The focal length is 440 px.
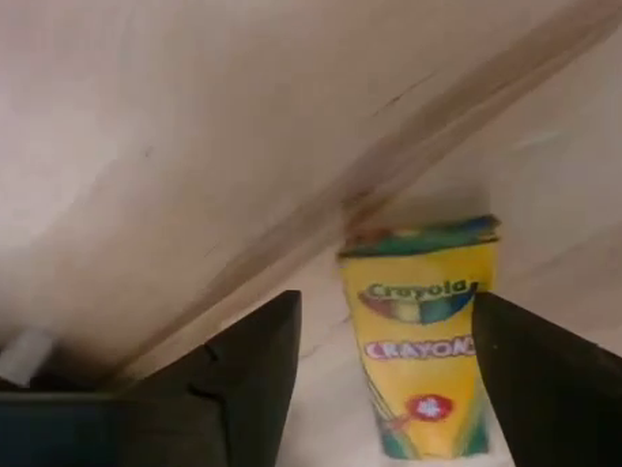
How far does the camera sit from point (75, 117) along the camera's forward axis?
4.10 inches

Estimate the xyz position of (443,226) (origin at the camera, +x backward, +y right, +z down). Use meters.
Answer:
(-0.109, 0.034, -0.002)

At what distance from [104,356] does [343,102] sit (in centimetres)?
12.1

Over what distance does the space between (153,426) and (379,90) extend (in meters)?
0.075

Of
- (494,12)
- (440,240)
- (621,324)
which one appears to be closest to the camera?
(494,12)

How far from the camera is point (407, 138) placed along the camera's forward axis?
0.321ft

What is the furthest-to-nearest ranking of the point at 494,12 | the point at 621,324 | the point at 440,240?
the point at 621,324, the point at 440,240, the point at 494,12

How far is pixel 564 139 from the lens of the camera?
94mm

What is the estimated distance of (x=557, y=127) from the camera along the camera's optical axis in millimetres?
92

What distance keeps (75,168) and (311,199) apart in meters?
0.058

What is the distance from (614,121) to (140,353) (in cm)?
15.3

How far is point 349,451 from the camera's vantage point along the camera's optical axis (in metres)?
0.183

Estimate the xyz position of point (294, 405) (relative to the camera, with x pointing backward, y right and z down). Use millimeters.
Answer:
(-165, -5, 64)

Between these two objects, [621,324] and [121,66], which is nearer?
[121,66]

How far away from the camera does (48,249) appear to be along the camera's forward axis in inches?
5.10

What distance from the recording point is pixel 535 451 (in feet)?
0.244

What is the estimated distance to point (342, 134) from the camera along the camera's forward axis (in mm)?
99

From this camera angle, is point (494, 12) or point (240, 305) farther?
point (240, 305)

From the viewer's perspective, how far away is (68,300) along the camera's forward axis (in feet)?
0.464

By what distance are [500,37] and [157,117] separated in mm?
75

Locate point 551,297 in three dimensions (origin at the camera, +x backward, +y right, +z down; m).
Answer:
(-0.122, 0.070, 0.019)

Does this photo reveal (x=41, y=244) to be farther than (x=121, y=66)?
Yes

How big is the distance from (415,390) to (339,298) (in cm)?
3.7
